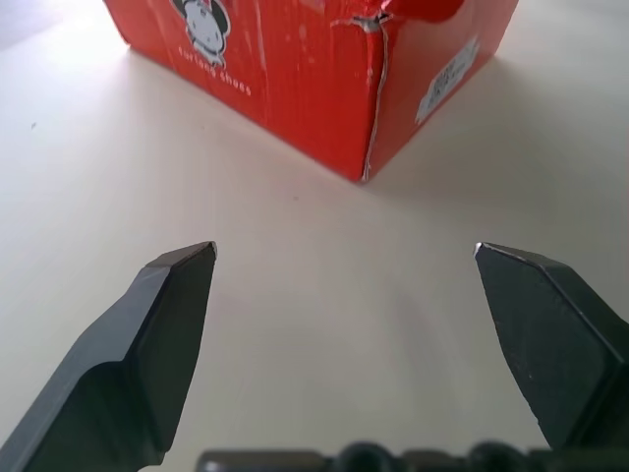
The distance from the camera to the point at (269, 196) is 17.9 cm.
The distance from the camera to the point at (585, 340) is 6.4 cm.
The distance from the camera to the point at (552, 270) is 7.6 cm.
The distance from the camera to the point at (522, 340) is 8.0 cm.
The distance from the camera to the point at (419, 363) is 12.2 cm.
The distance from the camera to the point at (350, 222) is 16.6 cm.
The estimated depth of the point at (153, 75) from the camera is 23.2 cm.
